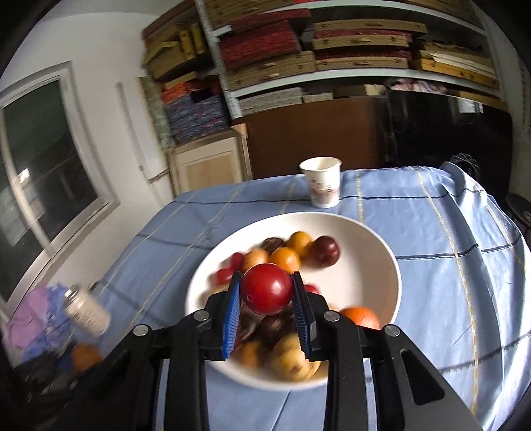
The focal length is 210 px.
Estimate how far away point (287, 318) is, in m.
0.19
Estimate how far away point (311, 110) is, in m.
1.00
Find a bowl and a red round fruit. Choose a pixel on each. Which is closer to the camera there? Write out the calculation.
Bowl: at (381, 265), depth ≈ 21.6 cm
Red round fruit: at (266, 289), depth ≈ 10.2 cm
Compare the depths: 10.2 < 21.6
Closer to the camera: red round fruit
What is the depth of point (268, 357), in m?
0.17
